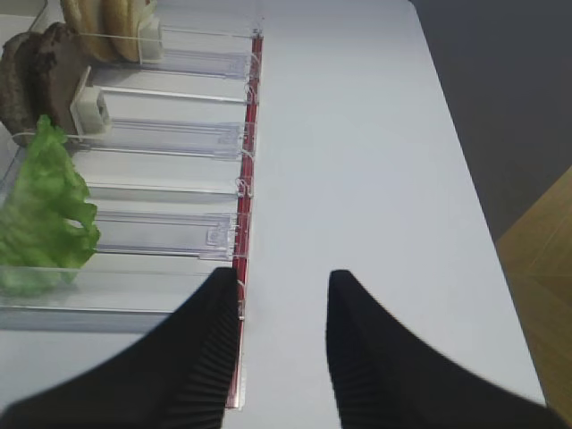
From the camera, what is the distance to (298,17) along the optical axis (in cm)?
53.1

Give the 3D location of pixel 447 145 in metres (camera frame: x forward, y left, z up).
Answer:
(0.417, -0.151, 0.053)

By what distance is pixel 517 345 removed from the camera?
30.2 centimetres

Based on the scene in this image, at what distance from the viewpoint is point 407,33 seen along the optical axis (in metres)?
0.53

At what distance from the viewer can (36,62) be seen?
0.30 m

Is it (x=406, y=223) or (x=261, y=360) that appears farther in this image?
(x=406, y=223)

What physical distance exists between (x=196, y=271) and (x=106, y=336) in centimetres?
7.0

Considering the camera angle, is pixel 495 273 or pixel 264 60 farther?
pixel 264 60

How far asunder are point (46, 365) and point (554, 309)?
1038 mm

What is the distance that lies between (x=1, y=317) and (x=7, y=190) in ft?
0.35

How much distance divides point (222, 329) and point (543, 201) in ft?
3.25

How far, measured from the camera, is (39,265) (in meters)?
0.28

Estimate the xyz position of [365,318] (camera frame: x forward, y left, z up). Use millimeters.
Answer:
(90, -16, -24)

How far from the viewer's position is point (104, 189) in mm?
351

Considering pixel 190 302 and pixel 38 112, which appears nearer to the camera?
pixel 190 302

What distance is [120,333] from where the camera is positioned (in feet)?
0.93

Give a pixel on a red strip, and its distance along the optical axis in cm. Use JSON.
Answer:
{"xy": [246, 224], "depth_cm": 34.1}

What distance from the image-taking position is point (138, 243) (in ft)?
1.06
